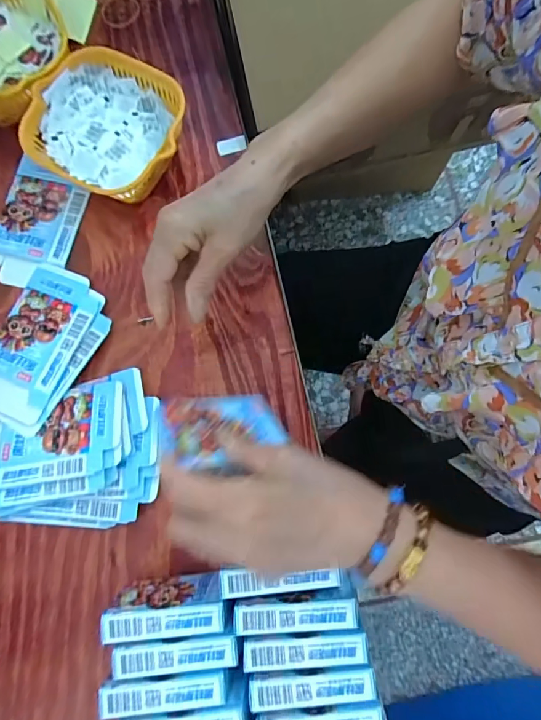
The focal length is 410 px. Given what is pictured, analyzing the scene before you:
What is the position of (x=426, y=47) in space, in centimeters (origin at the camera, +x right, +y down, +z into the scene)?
(11.7, -23.6, 29.7)

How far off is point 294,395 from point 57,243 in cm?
29.5

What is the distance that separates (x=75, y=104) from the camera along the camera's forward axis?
16.39 inches

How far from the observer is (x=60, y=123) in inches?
16.32

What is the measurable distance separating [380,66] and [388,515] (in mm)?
321

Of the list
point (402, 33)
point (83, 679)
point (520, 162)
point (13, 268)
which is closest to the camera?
point (520, 162)

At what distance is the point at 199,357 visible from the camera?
0.415 m

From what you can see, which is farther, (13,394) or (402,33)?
(13,394)

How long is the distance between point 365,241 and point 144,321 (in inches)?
31.34

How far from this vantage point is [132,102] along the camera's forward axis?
1.389 feet

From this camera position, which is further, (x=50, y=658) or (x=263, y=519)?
(x=50, y=658)

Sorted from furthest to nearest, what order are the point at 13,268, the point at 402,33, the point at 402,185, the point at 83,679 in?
the point at 402,185 > the point at 13,268 > the point at 83,679 > the point at 402,33

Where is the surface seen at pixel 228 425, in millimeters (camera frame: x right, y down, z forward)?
(-32, 50, 314)

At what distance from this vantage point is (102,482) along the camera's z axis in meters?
0.374

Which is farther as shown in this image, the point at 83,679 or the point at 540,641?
the point at 83,679

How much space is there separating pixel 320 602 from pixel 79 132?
48.9 centimetres

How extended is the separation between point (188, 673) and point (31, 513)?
200 mm

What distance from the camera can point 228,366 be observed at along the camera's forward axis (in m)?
0.410

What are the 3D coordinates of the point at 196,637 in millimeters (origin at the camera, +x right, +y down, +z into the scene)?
(-55, 207, 316)

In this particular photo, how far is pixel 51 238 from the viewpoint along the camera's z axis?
1.442 ft

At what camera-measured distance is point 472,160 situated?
3.557 ft

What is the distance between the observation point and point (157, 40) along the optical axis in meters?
0.470

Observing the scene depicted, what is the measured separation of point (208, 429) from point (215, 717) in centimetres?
20.9
